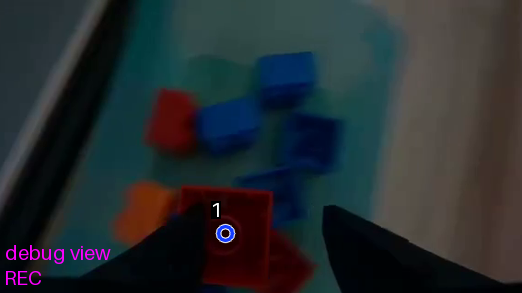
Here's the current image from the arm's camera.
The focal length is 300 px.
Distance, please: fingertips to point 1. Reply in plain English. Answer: Looks like 0.7 inches.
